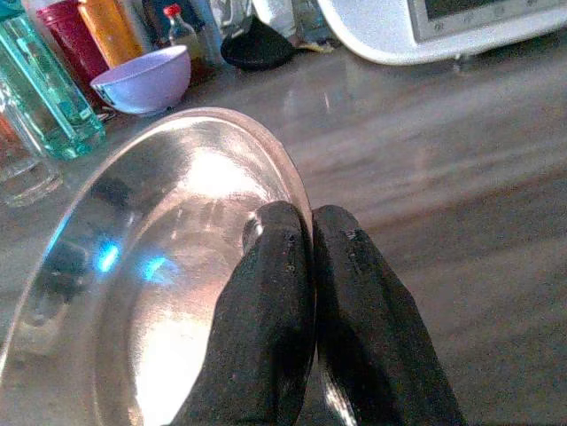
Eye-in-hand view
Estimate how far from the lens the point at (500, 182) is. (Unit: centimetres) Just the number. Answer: 19.0
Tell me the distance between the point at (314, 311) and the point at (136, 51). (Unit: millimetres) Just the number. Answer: 601
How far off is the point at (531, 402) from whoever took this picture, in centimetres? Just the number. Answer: 10.8
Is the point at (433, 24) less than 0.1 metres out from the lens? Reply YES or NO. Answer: NO
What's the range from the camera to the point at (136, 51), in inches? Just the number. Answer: 22.0
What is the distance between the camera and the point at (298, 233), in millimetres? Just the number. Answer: 79
